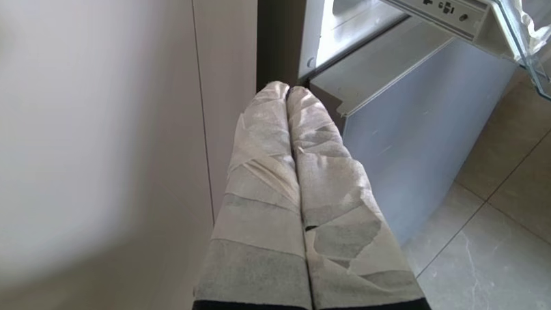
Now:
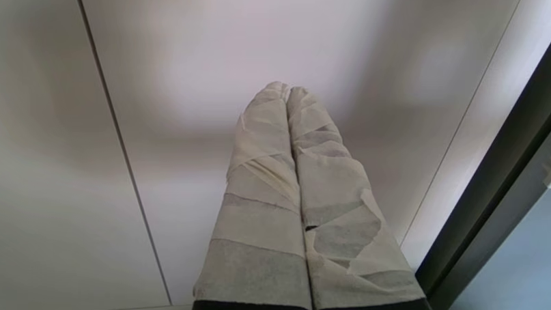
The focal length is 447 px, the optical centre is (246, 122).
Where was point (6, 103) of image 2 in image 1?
out of view
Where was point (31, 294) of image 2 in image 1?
out of view
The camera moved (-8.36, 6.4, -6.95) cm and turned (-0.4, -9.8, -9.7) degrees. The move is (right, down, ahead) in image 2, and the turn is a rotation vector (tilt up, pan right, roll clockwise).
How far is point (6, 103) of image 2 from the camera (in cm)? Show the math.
In image 1: out of view, so can't triangulate
Depth ≈ 48.7 cm
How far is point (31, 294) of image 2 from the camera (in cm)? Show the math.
In image 1: out of view, so can't triangulate
Depth ≈ 83.1 cm
